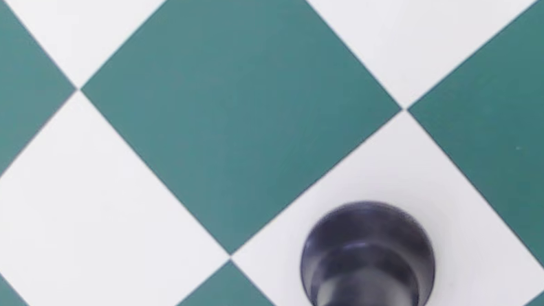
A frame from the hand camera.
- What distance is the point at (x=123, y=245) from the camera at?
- approximately 13.9 centimeters
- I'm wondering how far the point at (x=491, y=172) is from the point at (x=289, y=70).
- approximately 3.4 centimeters
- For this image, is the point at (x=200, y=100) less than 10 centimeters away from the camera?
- no
